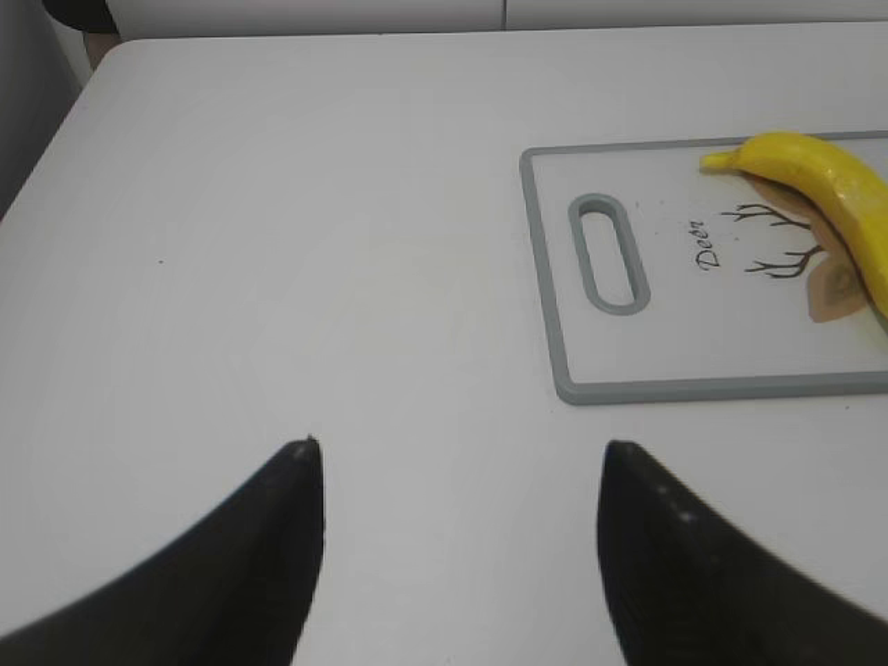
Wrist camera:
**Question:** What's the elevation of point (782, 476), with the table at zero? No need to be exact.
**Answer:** 0 centimetres

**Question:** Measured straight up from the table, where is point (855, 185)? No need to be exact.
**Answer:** 4 centimetres

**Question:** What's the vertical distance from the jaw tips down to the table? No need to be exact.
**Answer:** 22 centimetres

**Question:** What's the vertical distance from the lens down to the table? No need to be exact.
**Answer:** 33 centimetres

